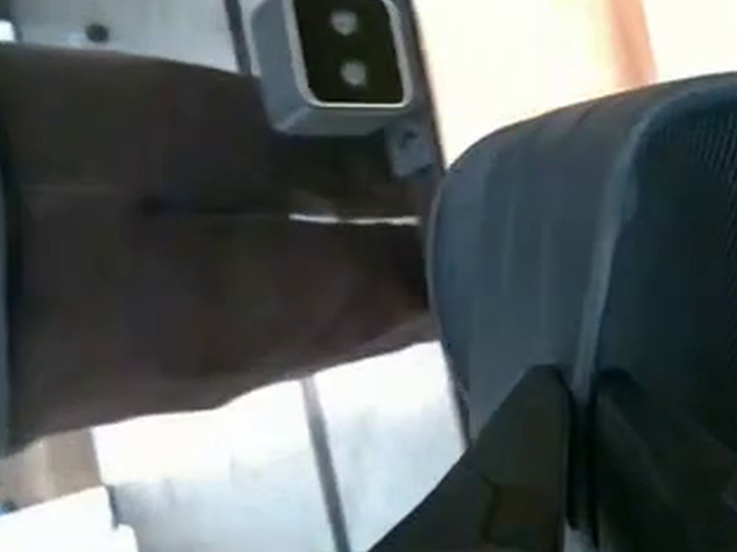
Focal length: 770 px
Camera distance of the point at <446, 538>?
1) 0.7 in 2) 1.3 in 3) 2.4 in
3

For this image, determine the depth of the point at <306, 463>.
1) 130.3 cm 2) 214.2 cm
2

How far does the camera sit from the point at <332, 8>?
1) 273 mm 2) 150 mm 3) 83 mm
1

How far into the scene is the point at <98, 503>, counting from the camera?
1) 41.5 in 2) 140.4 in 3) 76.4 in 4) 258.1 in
2

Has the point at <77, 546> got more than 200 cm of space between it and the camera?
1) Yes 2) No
1

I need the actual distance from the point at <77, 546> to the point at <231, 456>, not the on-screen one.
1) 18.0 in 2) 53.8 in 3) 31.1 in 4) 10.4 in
2

